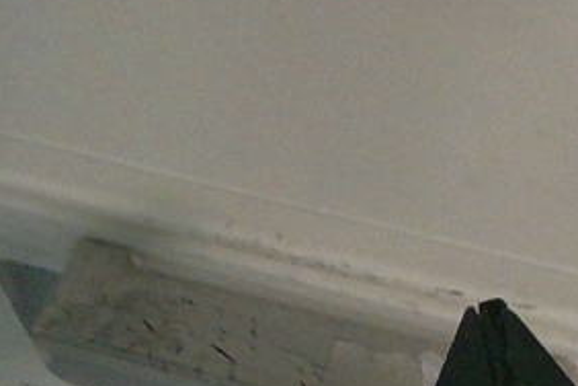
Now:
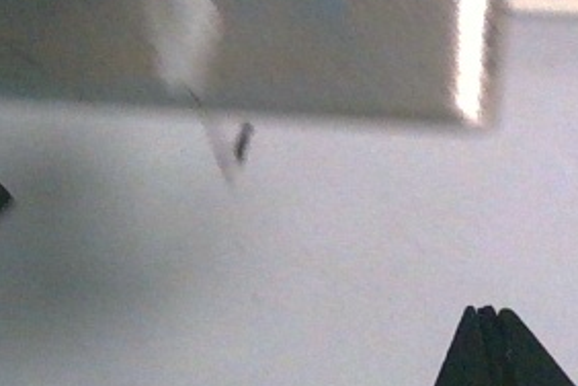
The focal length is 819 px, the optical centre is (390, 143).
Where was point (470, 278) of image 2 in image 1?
out of view
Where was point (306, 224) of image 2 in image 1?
out of view
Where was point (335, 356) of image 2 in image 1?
out of view
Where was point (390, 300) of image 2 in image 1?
out of view
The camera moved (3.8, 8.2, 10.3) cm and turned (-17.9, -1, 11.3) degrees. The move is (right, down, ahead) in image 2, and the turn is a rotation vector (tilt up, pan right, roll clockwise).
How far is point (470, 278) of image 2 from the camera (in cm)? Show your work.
Same point in image 1: out of view, so can't triangulate
Depth ≈ 24.2 cm
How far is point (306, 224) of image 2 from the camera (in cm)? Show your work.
Same point in image 1: out of view, so can't triangulate
Depth ≈ 25.0 cm
